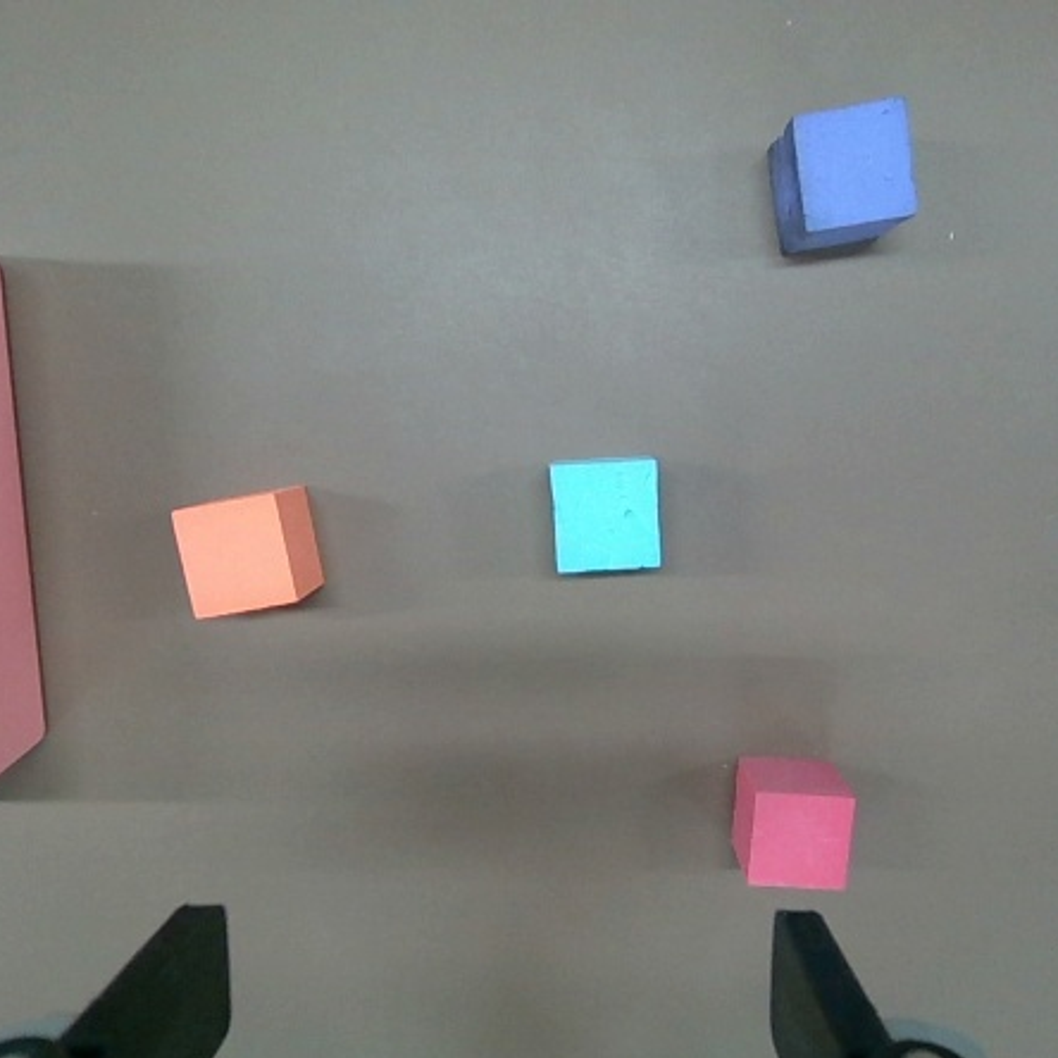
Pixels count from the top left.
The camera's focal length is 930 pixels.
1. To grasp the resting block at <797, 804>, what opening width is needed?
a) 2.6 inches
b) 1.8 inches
a) 2.6 inches
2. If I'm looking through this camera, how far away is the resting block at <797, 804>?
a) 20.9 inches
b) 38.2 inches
a) 20.9 inches
